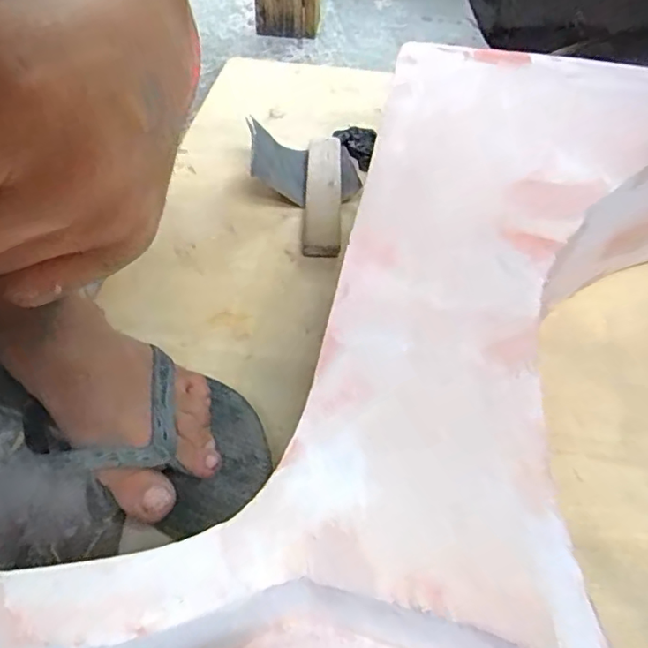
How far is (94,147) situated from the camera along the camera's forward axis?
0.434 feet

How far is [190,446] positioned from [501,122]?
1.274 ft

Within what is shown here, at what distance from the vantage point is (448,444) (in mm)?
283

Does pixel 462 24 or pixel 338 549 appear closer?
pixel 338 549

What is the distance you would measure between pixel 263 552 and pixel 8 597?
0.358ft

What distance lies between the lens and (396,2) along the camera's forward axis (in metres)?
1.10

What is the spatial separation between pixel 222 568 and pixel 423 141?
37.6 cm

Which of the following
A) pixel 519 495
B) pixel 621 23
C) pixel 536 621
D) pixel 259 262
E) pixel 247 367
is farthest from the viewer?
pixel 621 23

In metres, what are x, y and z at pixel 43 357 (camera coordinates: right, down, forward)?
(-0.193, 0.023, 0.375)

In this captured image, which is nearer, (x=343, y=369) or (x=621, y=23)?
(x=343, y=369)

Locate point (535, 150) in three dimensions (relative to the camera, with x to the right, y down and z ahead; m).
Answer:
(0.184, -0.151, 0.473)

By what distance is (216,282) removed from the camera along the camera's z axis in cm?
53.9

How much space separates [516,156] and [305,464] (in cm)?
33.9

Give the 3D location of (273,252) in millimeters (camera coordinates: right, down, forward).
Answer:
(-52, -74, 562)

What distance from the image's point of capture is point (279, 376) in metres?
0.46

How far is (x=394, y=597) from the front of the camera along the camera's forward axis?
23.4 cm

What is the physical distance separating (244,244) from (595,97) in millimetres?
363

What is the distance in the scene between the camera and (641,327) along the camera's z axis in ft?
1.72

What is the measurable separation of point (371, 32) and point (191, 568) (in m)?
1.03

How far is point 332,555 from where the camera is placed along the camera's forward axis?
245 mm

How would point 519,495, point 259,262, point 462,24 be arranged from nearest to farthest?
1. point 519,495
2. point 259,262
3. point 462,24

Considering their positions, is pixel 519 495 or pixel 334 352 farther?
pixel 334 352

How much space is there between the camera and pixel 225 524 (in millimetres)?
255
